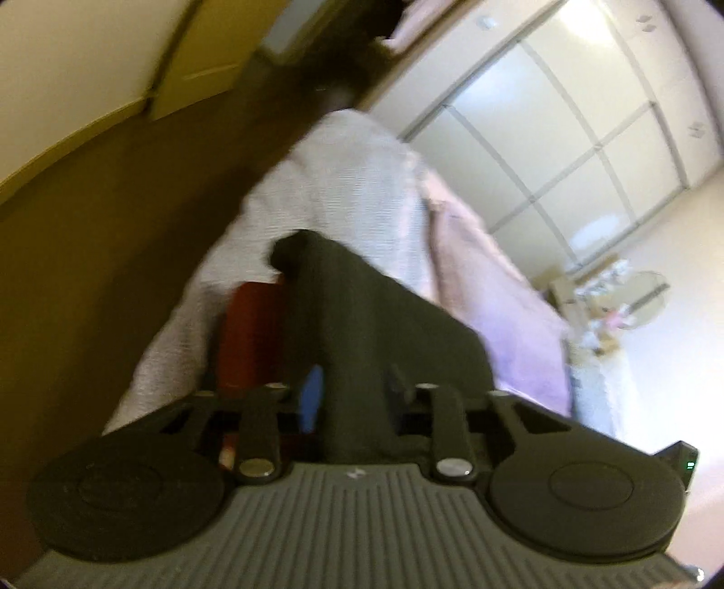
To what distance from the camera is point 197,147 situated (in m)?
1.256

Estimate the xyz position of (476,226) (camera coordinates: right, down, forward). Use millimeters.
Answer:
(302, -171, 828)

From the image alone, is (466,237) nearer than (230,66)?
Yes

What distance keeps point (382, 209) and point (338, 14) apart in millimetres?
2462

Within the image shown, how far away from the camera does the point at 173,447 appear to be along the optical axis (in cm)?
6.2

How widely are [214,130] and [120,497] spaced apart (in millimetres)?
1677

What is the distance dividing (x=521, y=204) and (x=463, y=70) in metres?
1.001

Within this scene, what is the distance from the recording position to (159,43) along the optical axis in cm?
91.4

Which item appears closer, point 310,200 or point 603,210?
point 310,200

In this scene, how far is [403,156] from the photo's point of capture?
87.1 cm

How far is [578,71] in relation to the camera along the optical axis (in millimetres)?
1354

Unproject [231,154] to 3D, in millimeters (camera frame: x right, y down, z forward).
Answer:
(-571, -631, 1382)

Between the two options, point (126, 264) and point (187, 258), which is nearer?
point (126, 264)

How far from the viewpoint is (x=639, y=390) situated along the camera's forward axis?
1507mm

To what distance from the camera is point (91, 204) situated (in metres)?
0.825

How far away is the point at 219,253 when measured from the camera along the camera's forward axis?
0.370 meters

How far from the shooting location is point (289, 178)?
0.539 metres

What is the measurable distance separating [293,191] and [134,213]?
30.08 inches

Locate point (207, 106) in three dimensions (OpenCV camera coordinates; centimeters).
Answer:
(-76.6, -95.1, 142.3)

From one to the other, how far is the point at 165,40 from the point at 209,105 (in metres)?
0.510

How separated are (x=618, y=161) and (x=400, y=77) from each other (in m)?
1.587

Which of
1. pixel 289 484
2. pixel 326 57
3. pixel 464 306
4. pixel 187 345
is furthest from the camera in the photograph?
pixel 326 57

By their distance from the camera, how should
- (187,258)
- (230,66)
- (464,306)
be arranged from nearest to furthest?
(464,306), (187,258), (230,66)
